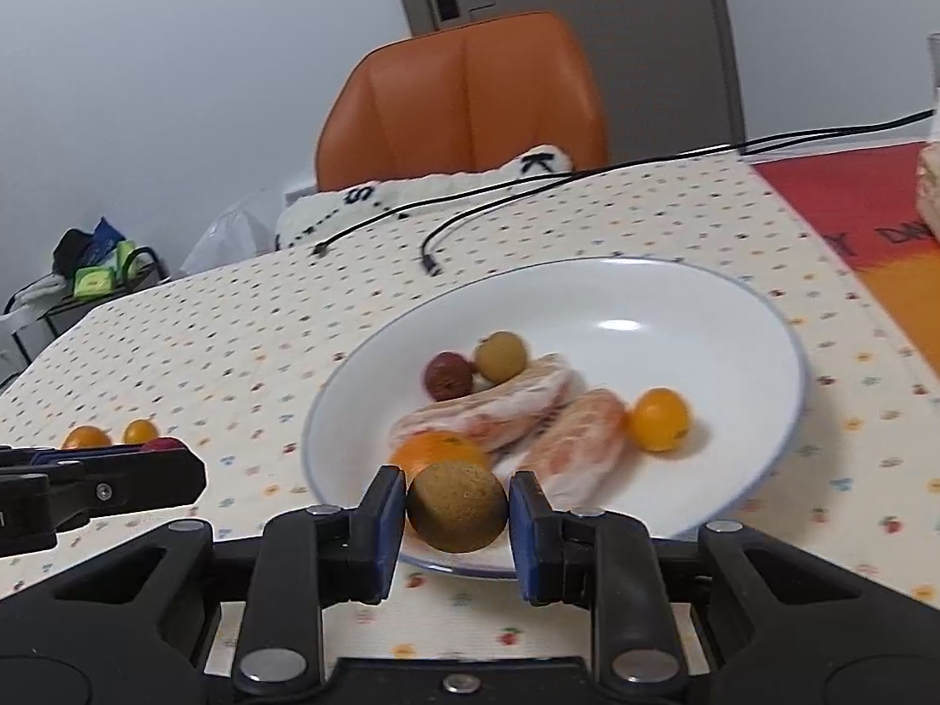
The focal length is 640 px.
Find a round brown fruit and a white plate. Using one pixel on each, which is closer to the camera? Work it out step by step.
Round brown fruit: at (454, 504), depth ~ 12.6 cm
White plate: at (635, 324), depth ~ 30.7 cm
Compare the depths: 12.6 < 30.7
Closer: round brown fruit
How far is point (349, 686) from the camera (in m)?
0.054
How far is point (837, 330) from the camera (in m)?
0.279
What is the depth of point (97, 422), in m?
0.401
